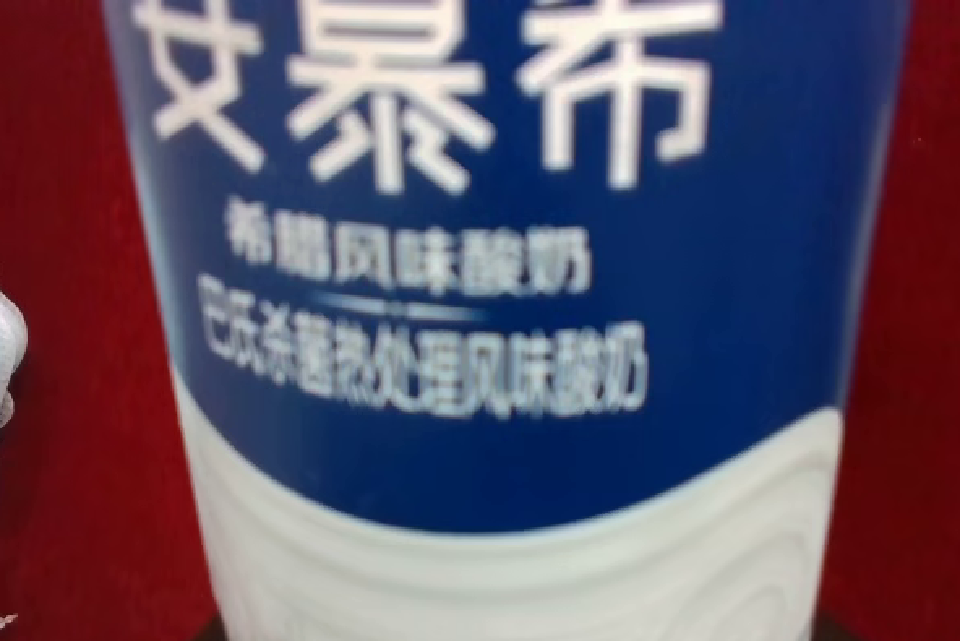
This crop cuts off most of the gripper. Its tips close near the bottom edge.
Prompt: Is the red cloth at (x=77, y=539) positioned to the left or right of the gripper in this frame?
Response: Left

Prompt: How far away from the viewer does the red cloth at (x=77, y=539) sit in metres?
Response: 0.383 m

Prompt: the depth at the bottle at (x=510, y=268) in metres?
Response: 0.056 m

